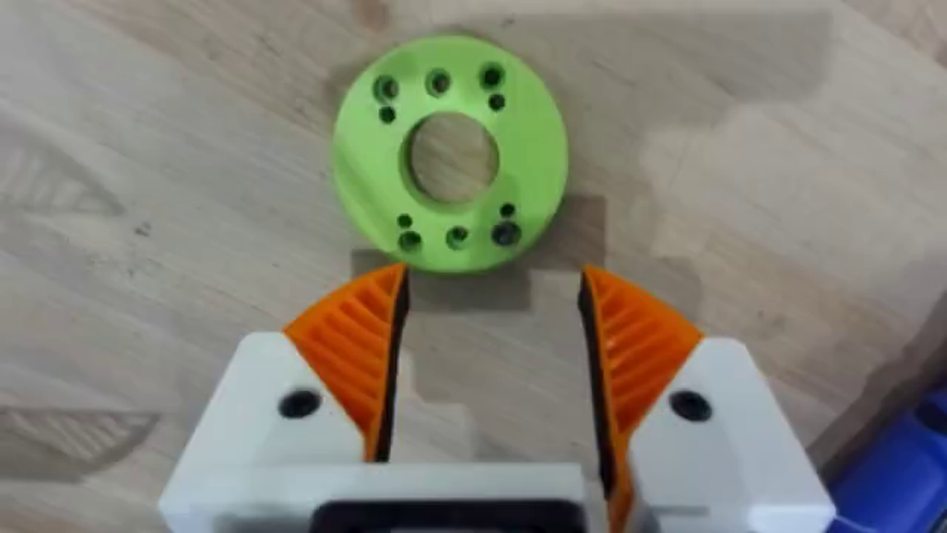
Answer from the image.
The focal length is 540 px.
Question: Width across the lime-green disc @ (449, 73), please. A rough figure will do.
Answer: 9 centimetres

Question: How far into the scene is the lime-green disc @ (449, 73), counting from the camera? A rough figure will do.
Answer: 19 centimetres

